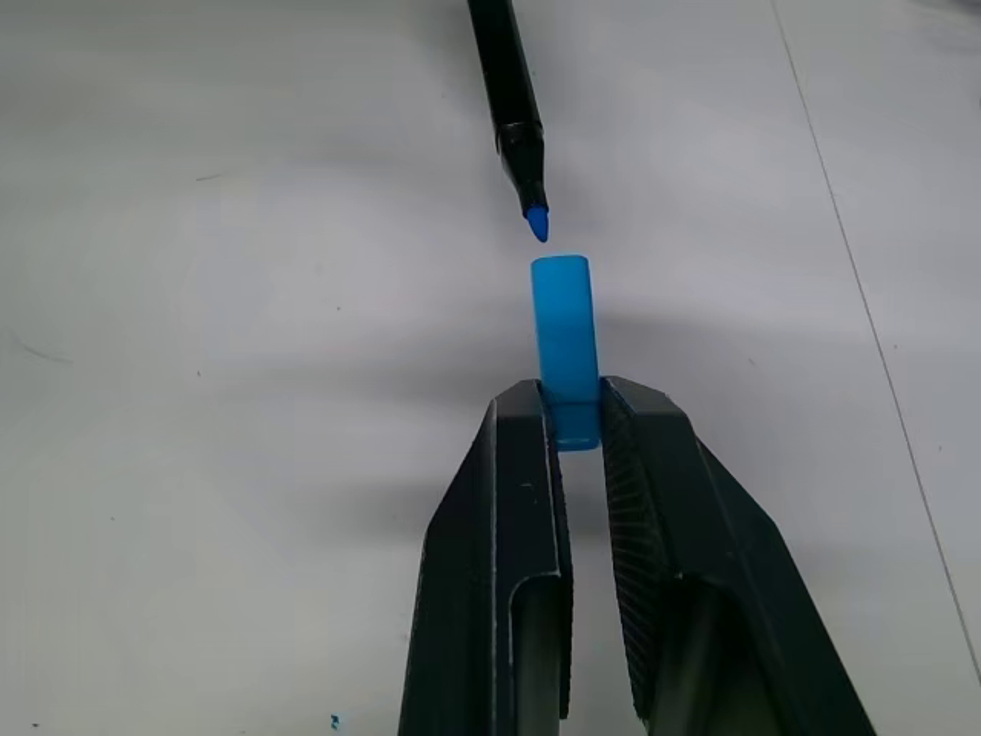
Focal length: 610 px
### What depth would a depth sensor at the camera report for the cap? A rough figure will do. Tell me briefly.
Looks like 10 centimetres.

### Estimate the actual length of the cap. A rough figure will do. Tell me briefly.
About 3 centimetres.

